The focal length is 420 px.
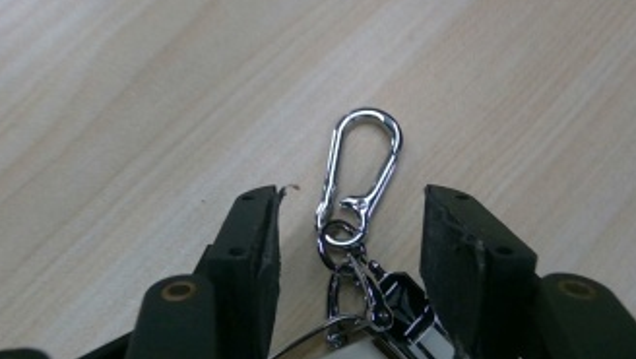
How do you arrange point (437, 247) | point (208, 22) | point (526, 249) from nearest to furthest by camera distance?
point (526, 249)
point (437, 247)
point (208, 22)

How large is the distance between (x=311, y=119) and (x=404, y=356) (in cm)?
7.5

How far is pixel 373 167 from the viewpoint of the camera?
13.0cm

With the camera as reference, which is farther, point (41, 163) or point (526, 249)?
point (41, 163)

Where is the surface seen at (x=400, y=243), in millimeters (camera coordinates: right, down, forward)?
(24, 19, 124)

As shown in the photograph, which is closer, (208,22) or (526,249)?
(526,249)

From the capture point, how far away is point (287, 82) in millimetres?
139

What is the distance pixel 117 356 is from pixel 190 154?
0.257 feet

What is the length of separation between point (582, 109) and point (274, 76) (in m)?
0.100

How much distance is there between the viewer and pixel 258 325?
7.2cm

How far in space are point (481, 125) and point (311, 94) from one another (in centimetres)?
5.5

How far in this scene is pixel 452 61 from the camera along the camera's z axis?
0.139 meters

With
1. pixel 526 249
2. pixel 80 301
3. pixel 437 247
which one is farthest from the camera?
pixel 80 301

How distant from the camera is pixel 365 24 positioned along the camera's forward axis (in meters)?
0.143

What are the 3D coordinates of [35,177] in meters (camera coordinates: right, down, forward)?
(-0.089, -0.001, 0.132)

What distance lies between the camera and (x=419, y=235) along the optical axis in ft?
0.410

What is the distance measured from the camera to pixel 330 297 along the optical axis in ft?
0.387

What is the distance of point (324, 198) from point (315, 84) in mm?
39

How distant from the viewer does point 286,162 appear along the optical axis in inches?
5.18

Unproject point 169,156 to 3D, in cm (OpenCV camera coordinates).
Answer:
(-4.7, -0.7, 13.3)

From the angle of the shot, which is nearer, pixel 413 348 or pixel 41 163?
pixel 413 348

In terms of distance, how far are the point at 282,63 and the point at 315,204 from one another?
0.049 m

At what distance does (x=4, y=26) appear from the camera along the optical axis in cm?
14.6
